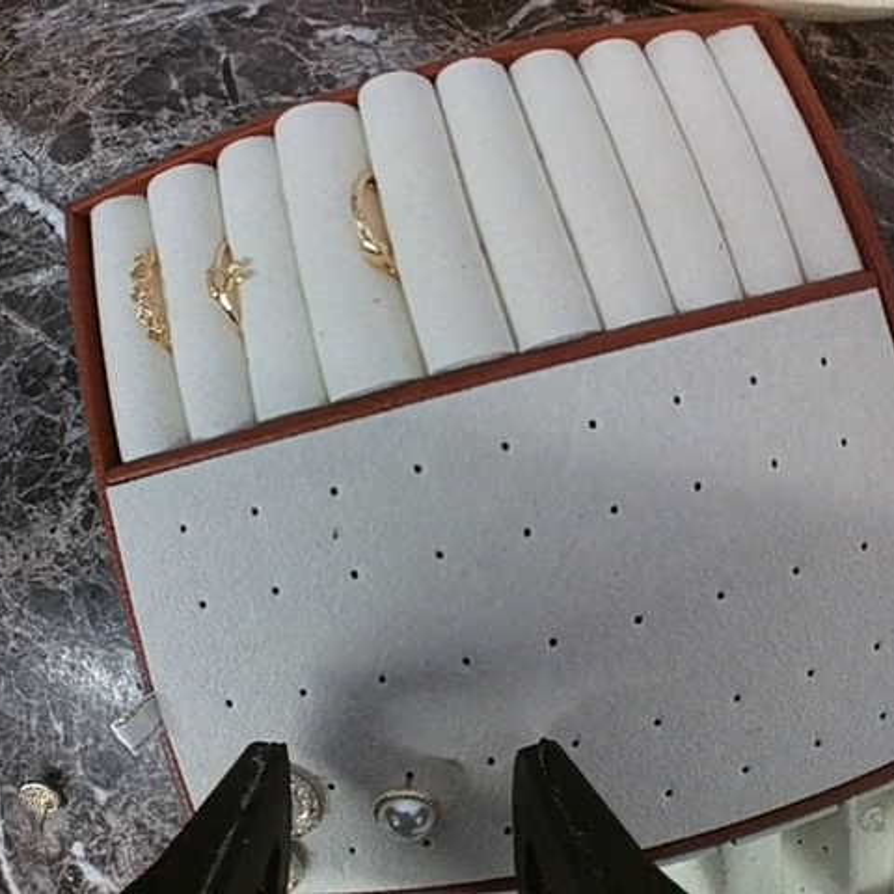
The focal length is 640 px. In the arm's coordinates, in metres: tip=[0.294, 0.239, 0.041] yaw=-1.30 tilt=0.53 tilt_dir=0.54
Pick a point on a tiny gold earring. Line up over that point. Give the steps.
Tiny gold earring: at (365, 196)
Where the gripper would land: (409, 755)
Error right in the picture ≈ -0.006 m
Error up in the picture ≈ 0.096 m
Picture right, in the arm's axes = (cos(yaw), sin(yaw)) = (cos(-1.30), sin(-1.30)) = (0.267, -0.964)
Picture up, in the arm's axes = (-sin(yaw), cos(yaw)) = (0.964, 0.267)
Move = error right × picture right + error up × picture up = -0.006 × (0.267, -0.964) + 0.096 × (0.964, 0.267) = (0.091, 0.031) m
Target = tip + move = (0.294, 0.239) + (0.091, 0.031) = (0.385, 0.270) m
Length of the move = √(0.091² + 0.031²) = 0.096 m
Already lined up (within 0.02 m)? 0.096 ≥ 0.02, so no
